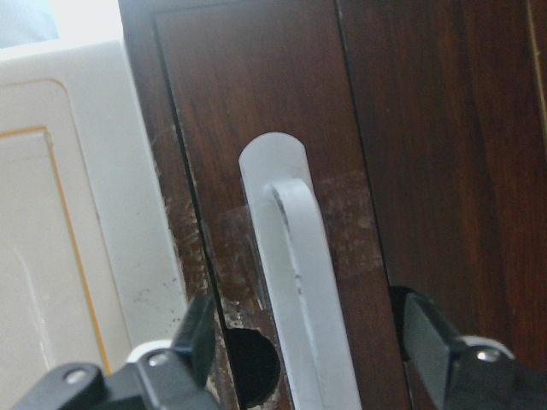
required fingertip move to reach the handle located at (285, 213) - left 9 mm, up 37 mm and back 9 mm
